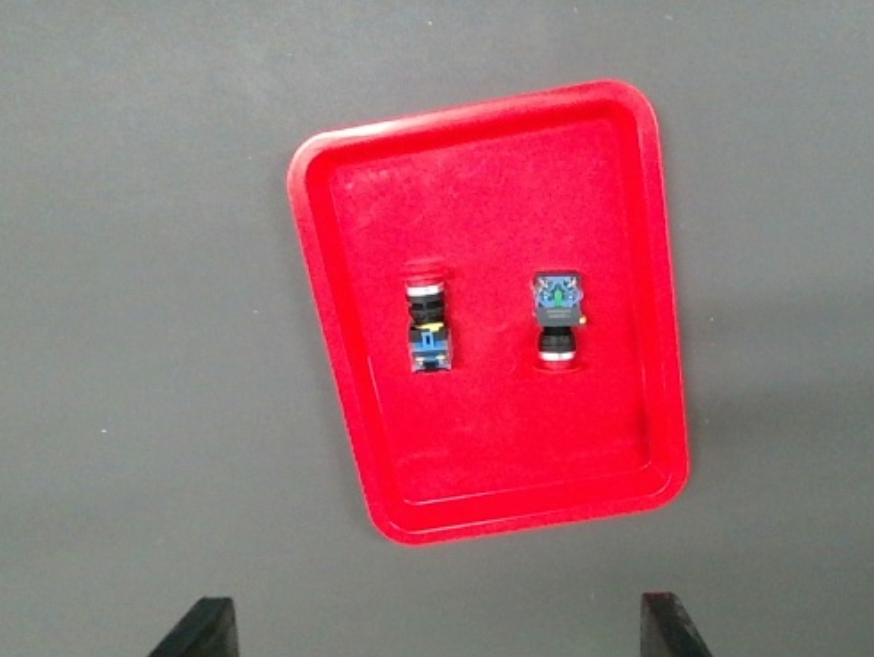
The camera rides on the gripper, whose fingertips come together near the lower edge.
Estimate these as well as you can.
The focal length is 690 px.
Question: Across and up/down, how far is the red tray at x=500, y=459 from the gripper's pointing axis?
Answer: Right by 2.2 cm, down by 4.3 cm

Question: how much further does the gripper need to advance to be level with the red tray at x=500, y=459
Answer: 41.9 cm

